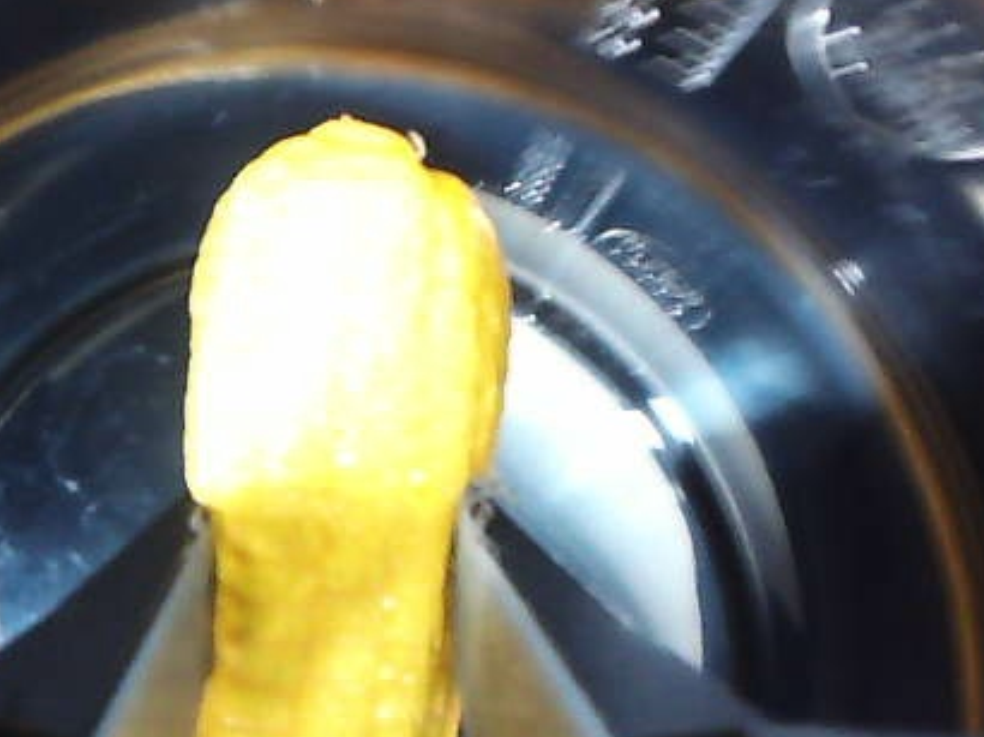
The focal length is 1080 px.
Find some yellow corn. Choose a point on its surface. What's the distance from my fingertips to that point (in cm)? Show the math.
Where the fingertips would meet: pixel (354, 570), depth ≈ 12.3 cm
Yellow corn: pixel (351, 284), depth ≈ 12.4 cm
Forward = object depth - fingertip depth = 12.4 - 12.3 = 0.1 cm
Right of the fingertips ≈ 0.0 cm
Down from the fingertips ≈ -3.3 cm
Total distance = sqrt(forward^2 + right^2 + down^2) = sqrt(0.1^2 + 0.0^2 + (-3.3)^2) = 3.3 cm
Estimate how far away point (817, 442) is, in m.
0.151
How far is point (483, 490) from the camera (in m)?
0.125
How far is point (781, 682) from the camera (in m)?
0.158
